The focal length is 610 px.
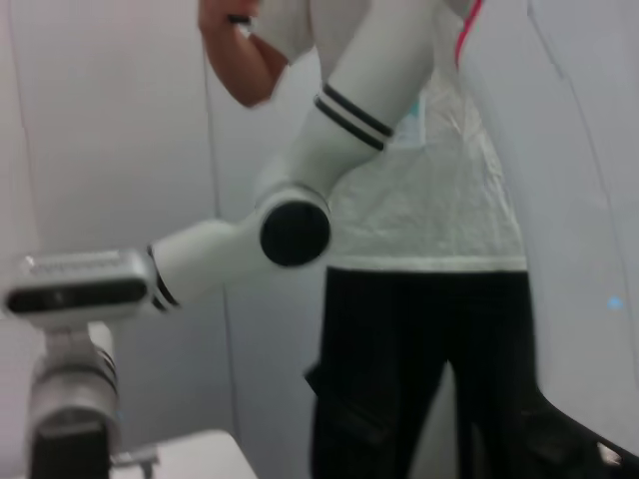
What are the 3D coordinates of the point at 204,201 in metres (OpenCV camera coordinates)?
(-0.199, -0.076, 1.117)

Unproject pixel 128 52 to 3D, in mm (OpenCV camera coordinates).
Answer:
(-302, -312, 1006)

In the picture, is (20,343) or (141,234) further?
(141,234)

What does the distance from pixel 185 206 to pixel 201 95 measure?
0.660 ft

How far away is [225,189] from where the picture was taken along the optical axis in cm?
114.1

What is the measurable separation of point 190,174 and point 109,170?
0.480 feet

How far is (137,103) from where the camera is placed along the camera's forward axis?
1023 millimetres

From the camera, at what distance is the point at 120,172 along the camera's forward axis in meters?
1.015

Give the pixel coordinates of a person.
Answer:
[419,200]

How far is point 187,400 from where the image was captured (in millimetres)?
1107

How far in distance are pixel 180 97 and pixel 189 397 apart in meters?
0.539

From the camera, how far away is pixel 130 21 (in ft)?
3.291

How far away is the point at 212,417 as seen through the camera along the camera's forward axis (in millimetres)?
1138

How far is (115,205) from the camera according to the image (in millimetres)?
1012

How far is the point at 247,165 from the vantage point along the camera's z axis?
116.4 cm

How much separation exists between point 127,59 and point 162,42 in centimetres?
7.3
